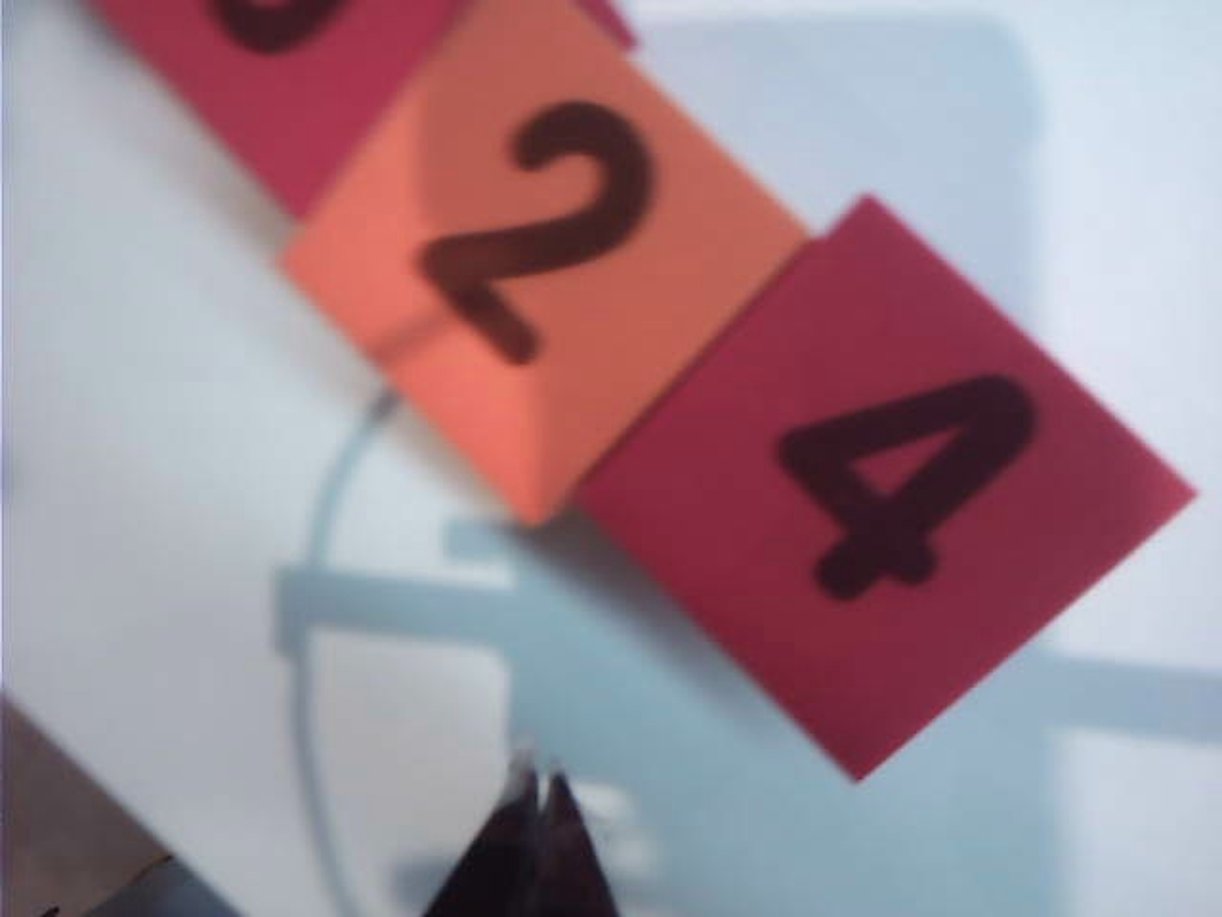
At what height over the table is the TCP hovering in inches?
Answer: 2.7 inches
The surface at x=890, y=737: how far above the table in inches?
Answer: 2.0 inches
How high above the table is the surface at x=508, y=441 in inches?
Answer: 2.0 inches
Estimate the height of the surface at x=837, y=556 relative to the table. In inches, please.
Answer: 2.0 inches
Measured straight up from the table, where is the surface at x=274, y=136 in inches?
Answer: 2.0 inches
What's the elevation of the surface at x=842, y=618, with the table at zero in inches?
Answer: 2.0 inches
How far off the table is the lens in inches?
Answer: 6.1 inches
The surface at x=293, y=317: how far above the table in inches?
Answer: 0.0 inches
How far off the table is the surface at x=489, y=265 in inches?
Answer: 2.0 inches
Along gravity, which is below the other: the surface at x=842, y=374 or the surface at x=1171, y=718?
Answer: the surface at x=1171, y=718
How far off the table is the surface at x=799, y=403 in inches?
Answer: 2.0 inches
